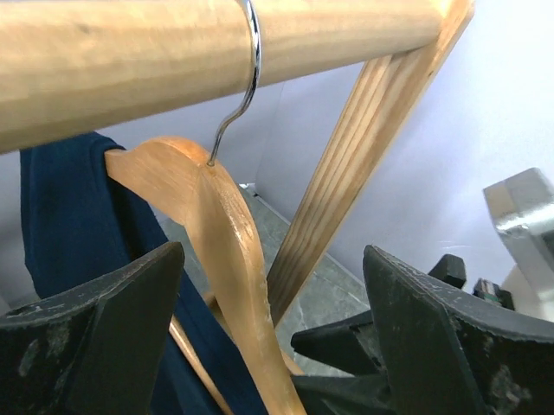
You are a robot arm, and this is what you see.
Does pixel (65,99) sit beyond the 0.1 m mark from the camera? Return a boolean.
false
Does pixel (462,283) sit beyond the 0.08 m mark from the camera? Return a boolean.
true
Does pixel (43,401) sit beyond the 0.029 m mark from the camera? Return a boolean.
true
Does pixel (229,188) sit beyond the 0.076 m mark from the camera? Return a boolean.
true
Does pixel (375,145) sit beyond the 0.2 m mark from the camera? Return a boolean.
true
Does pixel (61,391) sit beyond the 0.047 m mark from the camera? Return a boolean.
true
